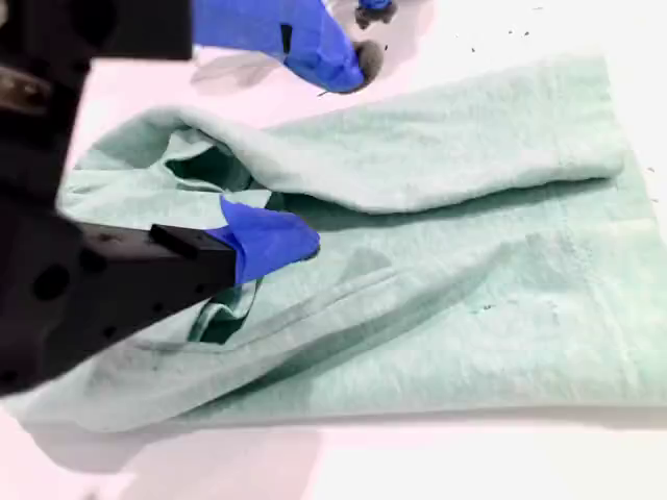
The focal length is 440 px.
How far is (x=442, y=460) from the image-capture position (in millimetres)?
135

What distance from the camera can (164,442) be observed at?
16.2cm

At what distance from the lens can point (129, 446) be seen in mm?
165

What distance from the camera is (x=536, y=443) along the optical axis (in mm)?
132

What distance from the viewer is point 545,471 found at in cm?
12.6

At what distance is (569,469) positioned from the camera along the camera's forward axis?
0.125 metres

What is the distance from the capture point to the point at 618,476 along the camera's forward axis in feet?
0.398

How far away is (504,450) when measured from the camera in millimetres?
132
